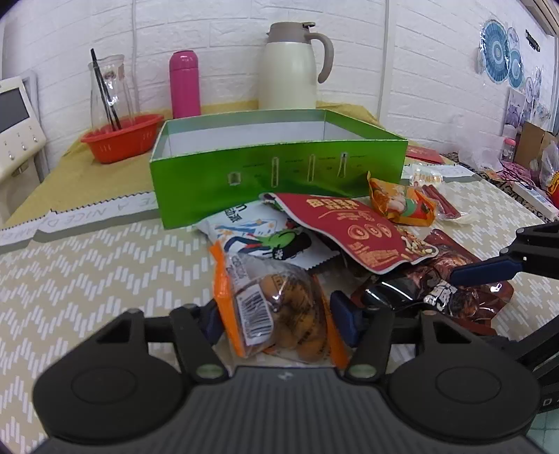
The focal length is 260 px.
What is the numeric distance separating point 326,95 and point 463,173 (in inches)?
16.32

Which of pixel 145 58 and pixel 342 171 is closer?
pixel 342 171

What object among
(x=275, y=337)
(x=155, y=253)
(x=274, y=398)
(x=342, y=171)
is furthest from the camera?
(x=342, y=171)

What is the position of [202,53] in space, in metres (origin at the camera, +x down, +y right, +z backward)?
(-0.415, -0.199, -0.478)

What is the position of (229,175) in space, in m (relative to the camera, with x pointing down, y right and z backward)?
(-0.050, -0.052, -0.223)

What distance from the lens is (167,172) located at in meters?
0.199

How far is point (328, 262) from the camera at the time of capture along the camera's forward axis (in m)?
0.200

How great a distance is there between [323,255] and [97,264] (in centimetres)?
19.3

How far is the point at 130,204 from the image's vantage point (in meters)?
0.270

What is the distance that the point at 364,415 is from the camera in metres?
0.042

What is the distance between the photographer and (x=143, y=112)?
0.508 m

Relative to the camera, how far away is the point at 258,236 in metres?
0.182

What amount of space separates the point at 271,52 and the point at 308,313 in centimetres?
53.7

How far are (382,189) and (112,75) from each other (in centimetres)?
50.9

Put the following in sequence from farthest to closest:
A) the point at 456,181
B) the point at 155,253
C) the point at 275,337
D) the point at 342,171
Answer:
the point at 456,181
the point at 342,171
the point at 155,253
the point at 275,337

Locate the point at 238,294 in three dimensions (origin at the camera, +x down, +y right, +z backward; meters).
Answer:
(0.029, -0.023, -0.116)

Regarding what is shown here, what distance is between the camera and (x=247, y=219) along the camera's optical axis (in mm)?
199

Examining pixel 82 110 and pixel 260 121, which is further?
pixel 82 110

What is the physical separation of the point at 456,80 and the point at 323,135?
0.732 m

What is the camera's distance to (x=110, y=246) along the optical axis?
205 millimetres

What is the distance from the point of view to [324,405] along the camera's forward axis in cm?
4.6

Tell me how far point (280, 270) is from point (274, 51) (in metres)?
0.516

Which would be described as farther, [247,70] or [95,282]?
[247,70]
